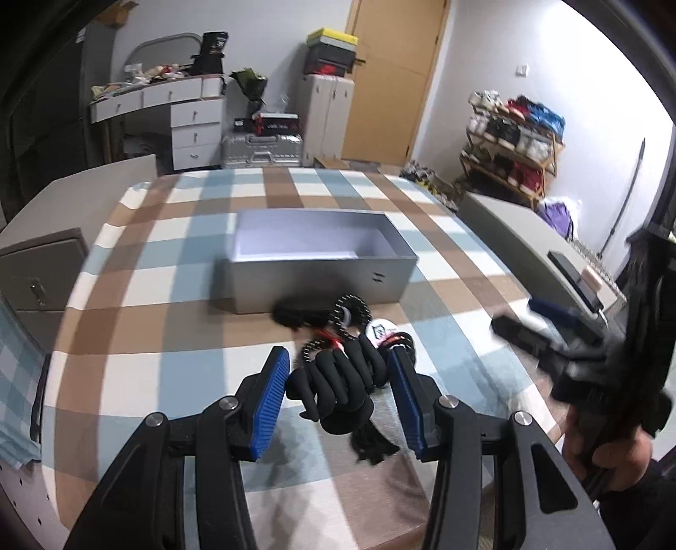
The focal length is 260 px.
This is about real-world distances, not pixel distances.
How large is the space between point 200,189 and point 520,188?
1.511 m

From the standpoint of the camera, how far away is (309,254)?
32.6 centimetres

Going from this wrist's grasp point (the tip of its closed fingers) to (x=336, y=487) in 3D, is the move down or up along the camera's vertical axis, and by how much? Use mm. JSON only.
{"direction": "down", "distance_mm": 105}

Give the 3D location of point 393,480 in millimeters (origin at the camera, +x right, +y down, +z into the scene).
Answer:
(41, 143, 153)

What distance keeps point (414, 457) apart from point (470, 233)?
18.09 inches

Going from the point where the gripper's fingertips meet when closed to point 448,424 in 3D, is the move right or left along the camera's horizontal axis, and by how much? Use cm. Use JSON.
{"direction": "right", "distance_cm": 3.3}

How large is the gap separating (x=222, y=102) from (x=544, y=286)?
1758mm

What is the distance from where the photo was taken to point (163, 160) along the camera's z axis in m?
1.345

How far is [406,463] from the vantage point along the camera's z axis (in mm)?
164

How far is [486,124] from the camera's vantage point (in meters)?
1.171

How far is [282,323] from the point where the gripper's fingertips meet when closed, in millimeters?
125

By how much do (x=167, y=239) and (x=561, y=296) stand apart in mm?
649

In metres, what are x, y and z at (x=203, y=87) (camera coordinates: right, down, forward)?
(-0.800, -1.195, 1.039)

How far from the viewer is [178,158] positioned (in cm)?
129.8

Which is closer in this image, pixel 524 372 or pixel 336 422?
pixel 336 422

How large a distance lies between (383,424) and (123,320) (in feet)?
0.892

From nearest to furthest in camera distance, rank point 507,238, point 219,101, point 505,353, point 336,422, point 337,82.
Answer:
point 336,422, point 505,353, point 507,238, point 219,101, point 337,82

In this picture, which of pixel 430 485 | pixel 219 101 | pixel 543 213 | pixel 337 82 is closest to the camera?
pixel 430 485

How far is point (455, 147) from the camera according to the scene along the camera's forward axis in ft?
5.897

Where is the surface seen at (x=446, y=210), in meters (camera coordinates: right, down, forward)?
(0.252, -0.183, 0.551)

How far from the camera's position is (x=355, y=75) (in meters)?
1.604

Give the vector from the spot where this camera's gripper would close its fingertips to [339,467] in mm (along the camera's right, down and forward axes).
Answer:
(1, 94, 26)

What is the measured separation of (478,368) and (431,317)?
8.1 centimetres

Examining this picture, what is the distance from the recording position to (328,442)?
17.0cm

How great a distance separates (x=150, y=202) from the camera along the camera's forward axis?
0.373 meters

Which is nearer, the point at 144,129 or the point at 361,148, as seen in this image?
the point at 144,129

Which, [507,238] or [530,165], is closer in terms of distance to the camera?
[507,238]
